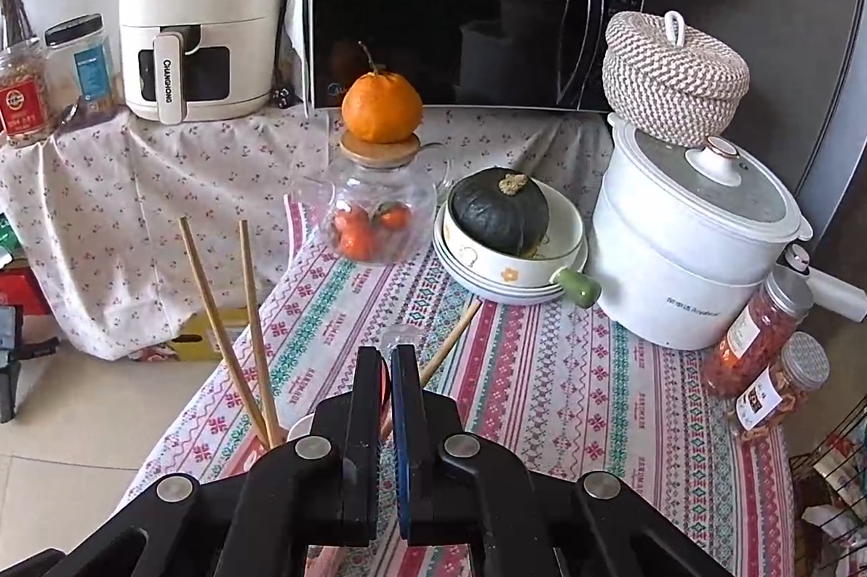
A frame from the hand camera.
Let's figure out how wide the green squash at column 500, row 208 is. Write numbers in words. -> ten centimetres
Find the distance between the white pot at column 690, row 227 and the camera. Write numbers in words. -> thirty-two centimetres
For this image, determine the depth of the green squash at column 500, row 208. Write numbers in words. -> forty-two centimetres
